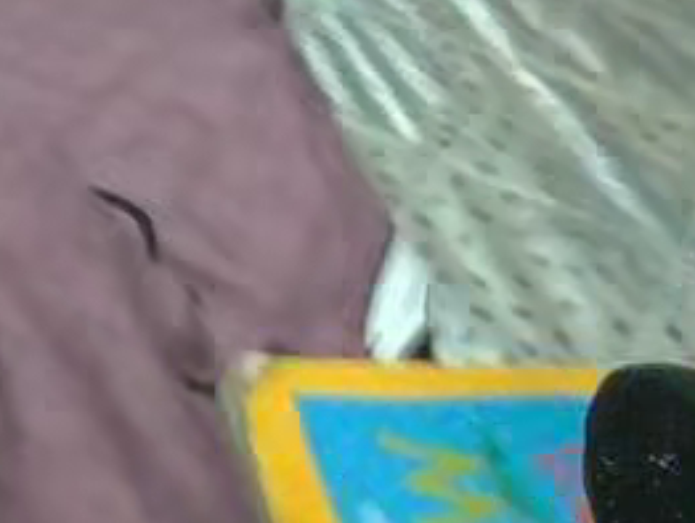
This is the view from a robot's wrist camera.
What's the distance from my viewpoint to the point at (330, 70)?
About 19.3 in.
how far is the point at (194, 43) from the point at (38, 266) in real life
About 7.5 in.
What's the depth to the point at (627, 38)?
About 22.6 in.
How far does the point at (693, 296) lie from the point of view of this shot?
About 16.5 in.
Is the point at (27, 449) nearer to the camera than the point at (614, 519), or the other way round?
The point at (614, 519).
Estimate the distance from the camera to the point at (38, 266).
About 10.0 in.
